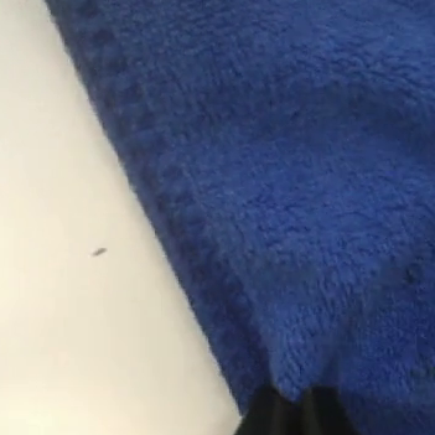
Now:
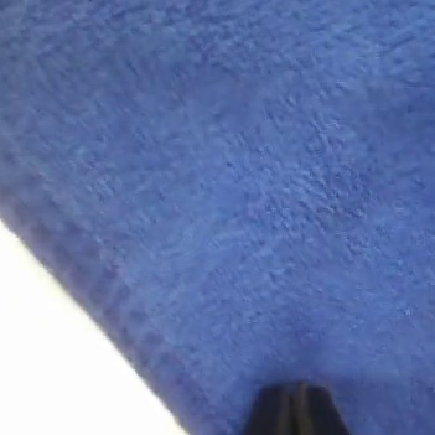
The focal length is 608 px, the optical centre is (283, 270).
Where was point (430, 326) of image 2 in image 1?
out of view
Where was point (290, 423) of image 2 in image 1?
on the gripper
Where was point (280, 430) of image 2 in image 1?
on the gripper
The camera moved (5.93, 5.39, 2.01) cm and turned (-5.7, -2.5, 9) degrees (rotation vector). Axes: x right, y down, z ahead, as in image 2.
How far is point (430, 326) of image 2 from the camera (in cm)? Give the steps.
Same point in image 1: out of view, so can't triangulate
Depth by eye ≈ 12.8 cm
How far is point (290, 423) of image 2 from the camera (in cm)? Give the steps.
Same point in image 1: it moves with the camera, so can't triangulate
Depth by eye ≈ 10.0 cm
